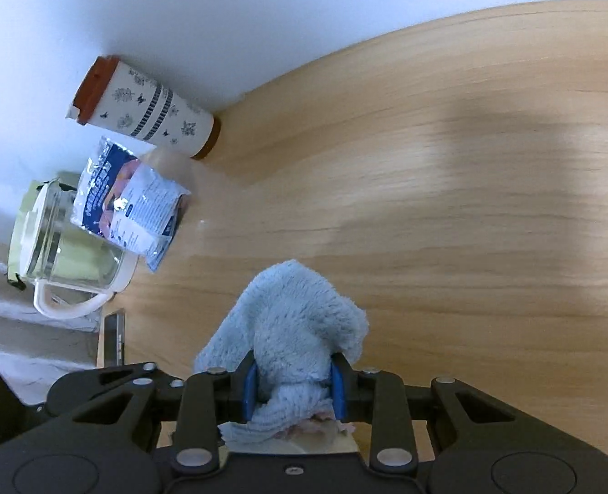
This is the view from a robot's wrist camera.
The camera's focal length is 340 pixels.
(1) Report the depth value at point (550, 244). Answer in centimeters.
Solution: 14 cm
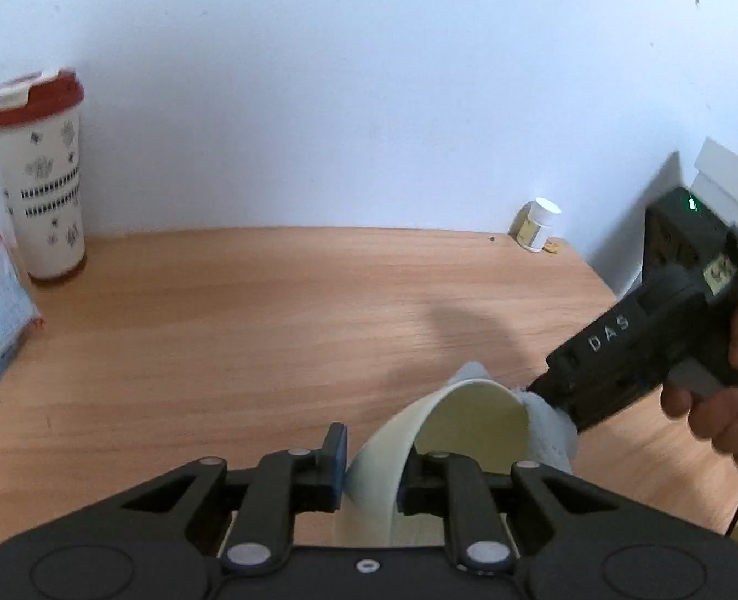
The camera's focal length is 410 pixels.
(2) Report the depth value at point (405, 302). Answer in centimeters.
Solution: 38 cm
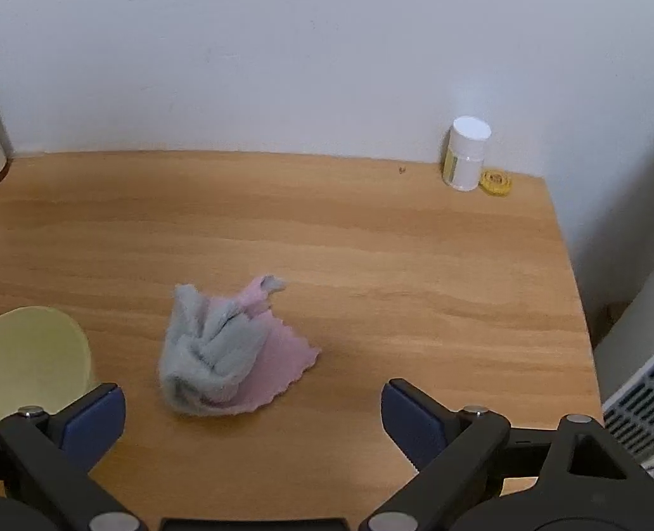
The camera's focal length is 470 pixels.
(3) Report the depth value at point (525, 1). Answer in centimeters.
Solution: 34 cm
